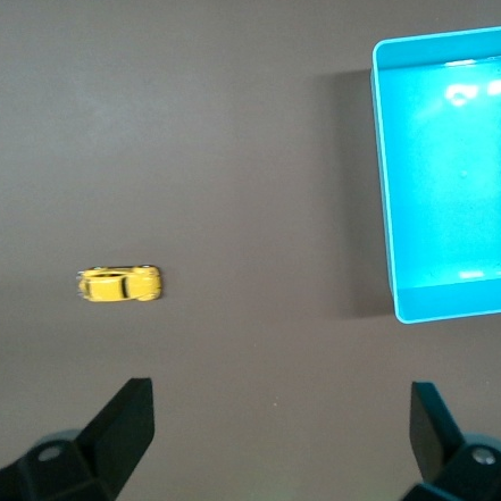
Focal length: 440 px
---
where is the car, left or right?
left

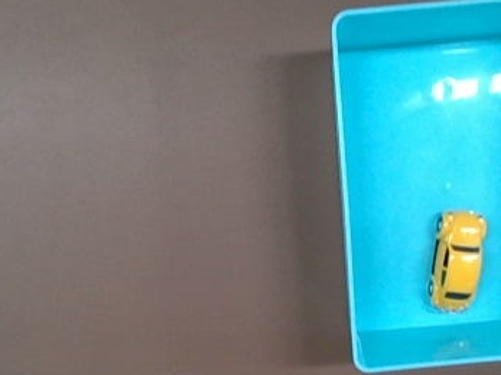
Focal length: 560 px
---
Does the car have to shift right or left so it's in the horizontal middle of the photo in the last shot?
left

